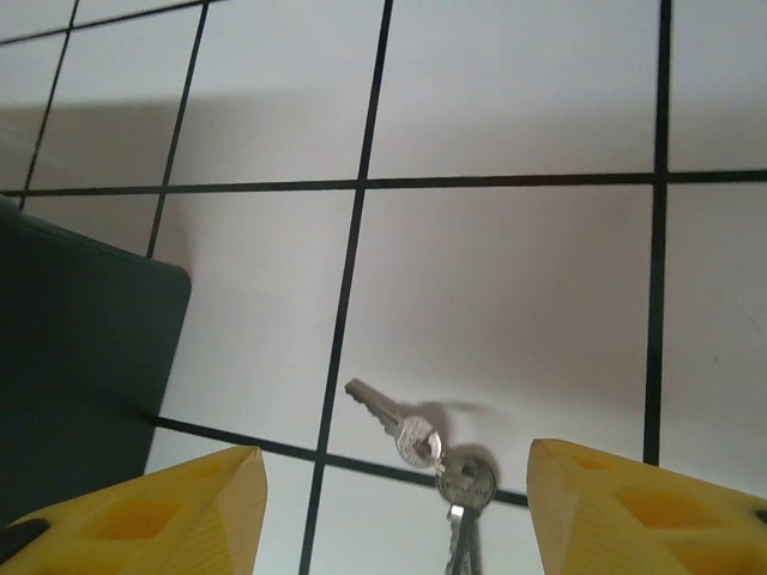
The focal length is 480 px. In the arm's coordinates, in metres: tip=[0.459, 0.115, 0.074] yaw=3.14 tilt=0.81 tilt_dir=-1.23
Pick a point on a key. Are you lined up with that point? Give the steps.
Key: at (391, 418)
Going straight down, the gripper lands at: (457, 453)
Offset right in the image ≈ -0.021 m
Offset up in the image ≈ 0.012 m
Image right, in the arm's axes = (cos(yaw), sin(yaw)) = (cos(3.14), sin(3.14)) = (-1.000, 0.002)
Image up, in the arm's axes = (-sin(yaw), cos(yaw)) = (-0.002, -1.000)
Move = offset right × image right + offset up × image up = -0.021 × (-1.000, 0.002) + 0.012 × (-0.002, -1.000) = (0.021, -0.012) m
New position = tip + move = (0.459, 0.115) + (0.021, -0.012) = (0.480, 0.103) m
Distance to move = √(0.021² + (-0.012)²) = 0.024 m
Lined up (within 0.02 m)? 0.024 ≥ 0.02, so no
